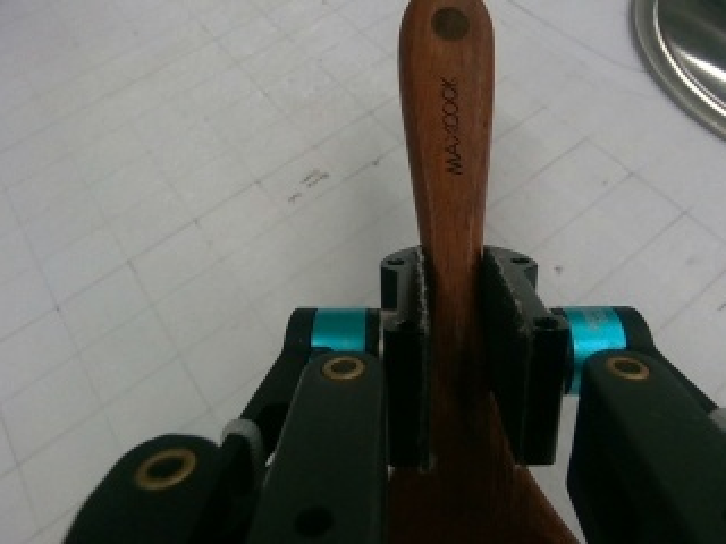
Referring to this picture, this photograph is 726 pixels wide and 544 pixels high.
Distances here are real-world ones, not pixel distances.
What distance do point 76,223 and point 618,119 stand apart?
188 millimetres

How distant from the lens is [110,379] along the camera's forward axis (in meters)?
0.146

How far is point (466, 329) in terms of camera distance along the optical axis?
9.4cm

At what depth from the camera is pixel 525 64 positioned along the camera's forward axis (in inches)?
7.07

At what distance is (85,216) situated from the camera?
0.176 metres

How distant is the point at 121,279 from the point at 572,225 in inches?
5.56

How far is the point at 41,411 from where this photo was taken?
0.144 metres

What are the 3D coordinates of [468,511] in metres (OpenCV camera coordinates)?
(0.019, 0.043, 0.086)

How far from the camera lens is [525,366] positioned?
0.239 feet

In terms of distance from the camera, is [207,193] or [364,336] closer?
[364,336]

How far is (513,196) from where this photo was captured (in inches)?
6.03

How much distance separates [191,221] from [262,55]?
0.080 meters

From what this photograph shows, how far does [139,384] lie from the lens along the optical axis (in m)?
0.143

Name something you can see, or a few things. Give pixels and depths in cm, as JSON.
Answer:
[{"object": "brown wooden spatula", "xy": [445, 146], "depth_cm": 9.6}]

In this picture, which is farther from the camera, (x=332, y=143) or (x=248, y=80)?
(x=248, y=80)

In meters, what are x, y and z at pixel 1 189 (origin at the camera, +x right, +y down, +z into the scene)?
(-0.130, -0.030, 0.188)

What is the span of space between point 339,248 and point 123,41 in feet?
0.484

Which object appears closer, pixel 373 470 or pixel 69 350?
pixel 373 470
